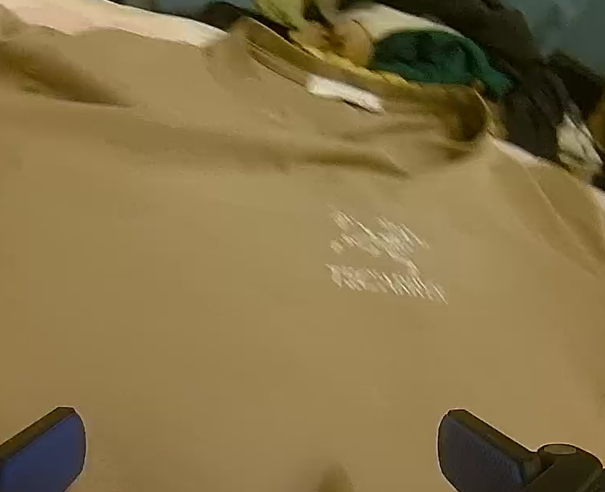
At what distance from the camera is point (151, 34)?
0.440m

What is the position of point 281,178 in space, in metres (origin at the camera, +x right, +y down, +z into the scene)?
(-0.011, -0.038, 0.333)

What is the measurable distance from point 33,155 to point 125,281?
92 millimetres

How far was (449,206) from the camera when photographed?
0.394m

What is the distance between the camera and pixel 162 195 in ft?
0.949

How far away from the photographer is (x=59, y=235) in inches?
9.65

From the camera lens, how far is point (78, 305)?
0.223m

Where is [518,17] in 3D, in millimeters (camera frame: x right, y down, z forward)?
(456, -480, 1122)

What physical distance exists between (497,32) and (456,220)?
0.882m

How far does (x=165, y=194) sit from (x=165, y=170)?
0.018m

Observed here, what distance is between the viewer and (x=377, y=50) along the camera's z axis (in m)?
1.087

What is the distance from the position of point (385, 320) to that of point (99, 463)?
159 mm

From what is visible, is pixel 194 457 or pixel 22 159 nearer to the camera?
pixel 194 457

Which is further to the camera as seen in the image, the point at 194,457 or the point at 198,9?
the point at 198,9

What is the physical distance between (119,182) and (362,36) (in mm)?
900

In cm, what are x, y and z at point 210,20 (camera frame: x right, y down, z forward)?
(-17.5, -44.7, 110.0)

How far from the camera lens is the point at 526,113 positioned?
3.711 feet

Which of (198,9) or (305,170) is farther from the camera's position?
(198,9)

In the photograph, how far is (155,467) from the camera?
185 mm

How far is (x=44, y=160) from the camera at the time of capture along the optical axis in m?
0.274

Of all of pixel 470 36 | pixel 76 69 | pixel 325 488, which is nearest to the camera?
pixel 325 488

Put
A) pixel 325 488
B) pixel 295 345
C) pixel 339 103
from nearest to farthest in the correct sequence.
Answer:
1. pixel 325 488
2. pixel 295 345
3. pixel 339 103

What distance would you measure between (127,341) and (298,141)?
0.177 meters
